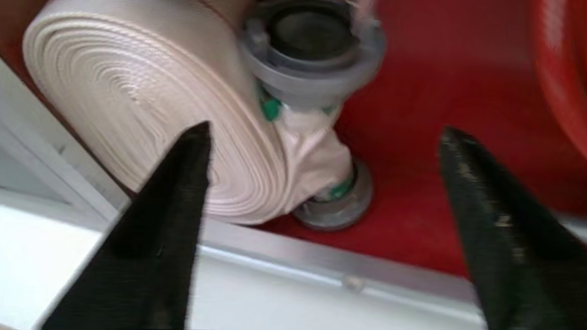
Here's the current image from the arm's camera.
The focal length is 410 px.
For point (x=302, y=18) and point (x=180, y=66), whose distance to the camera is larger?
point (x=302, y=18)

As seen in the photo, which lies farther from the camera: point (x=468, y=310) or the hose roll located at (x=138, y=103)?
point (x=468, y=310)

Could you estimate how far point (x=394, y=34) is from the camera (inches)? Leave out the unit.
14.1

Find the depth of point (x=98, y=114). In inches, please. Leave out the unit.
13.8

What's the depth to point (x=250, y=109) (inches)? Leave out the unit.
12.8

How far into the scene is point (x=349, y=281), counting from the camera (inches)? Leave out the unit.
16.6

